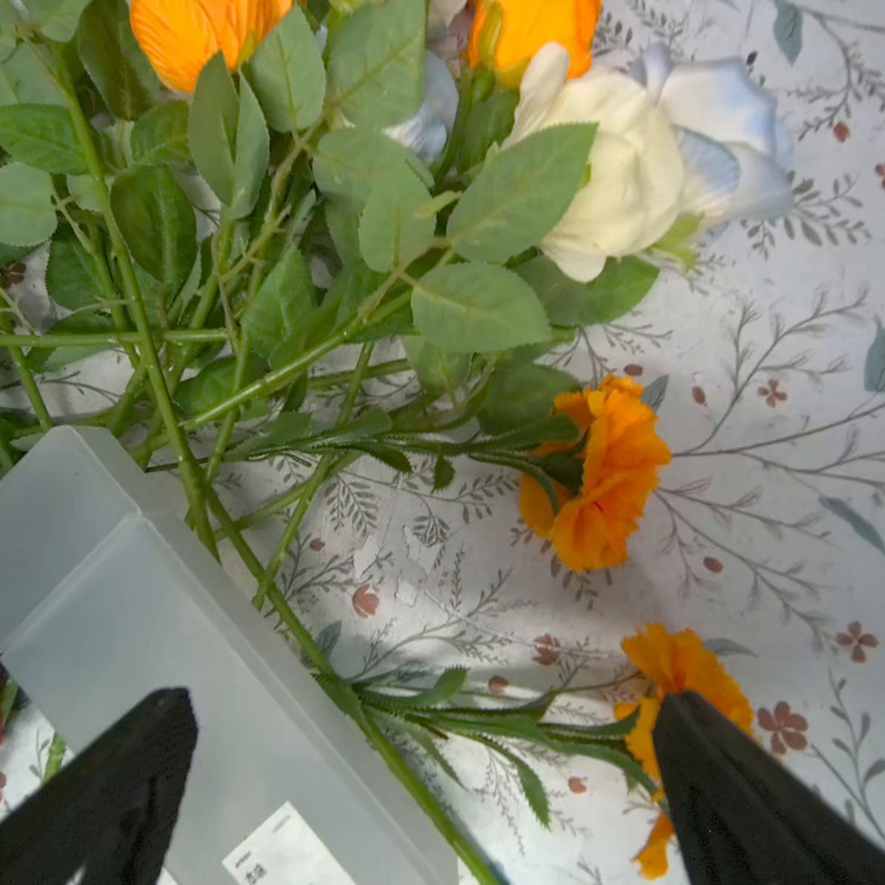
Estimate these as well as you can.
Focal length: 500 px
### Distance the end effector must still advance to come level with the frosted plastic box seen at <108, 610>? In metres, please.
~0.063 m

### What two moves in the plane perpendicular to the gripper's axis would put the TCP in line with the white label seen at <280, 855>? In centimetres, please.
left: 5.0 cm, down: 10.4 cm

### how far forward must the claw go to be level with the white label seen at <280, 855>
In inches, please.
~1.0 in

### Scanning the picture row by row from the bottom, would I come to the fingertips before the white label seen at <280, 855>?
no

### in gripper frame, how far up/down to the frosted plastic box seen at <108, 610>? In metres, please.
down: 0.038 m

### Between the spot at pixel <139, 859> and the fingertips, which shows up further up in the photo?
the fingertips

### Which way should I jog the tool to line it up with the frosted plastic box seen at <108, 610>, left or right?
left

